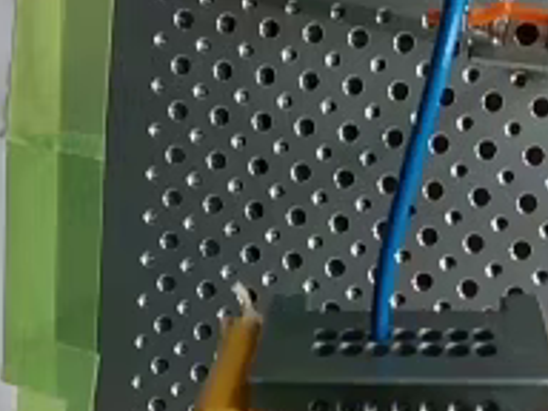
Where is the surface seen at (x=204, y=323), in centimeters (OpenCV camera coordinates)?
(-3.2, 5.5, 40.7)

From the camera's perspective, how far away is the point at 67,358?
1.427ft

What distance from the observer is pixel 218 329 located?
40.5cm

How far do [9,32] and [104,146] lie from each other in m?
0.069

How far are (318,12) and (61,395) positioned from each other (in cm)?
22.5

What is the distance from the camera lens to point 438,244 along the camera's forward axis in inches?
14.31

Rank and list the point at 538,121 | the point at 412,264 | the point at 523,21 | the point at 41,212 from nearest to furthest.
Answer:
the point at 523,21 < the point at 538,121 < the point at 412,264 < the point at 41,212

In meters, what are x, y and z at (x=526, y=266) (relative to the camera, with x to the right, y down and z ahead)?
(0.106, 0.026, 0.352)

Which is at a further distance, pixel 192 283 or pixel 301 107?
pixel 192 283

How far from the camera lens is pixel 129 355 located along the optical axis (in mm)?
422

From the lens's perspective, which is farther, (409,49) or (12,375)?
(12,375)

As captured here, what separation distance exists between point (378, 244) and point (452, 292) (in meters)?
0.039

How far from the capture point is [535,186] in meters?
0.346

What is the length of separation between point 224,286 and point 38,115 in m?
0.119

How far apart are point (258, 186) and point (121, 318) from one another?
0.096 m

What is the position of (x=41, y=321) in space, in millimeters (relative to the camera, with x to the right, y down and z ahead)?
(-112, 56, 437)

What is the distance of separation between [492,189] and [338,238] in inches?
2.81

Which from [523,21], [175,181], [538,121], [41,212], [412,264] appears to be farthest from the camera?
[41,212]

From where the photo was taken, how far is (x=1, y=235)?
0.439m

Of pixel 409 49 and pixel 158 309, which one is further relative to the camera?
pixel 158 309

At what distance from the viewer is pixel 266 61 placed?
0.381 meters

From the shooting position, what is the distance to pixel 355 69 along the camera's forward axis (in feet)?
1.205

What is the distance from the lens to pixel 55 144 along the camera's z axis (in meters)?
0.422
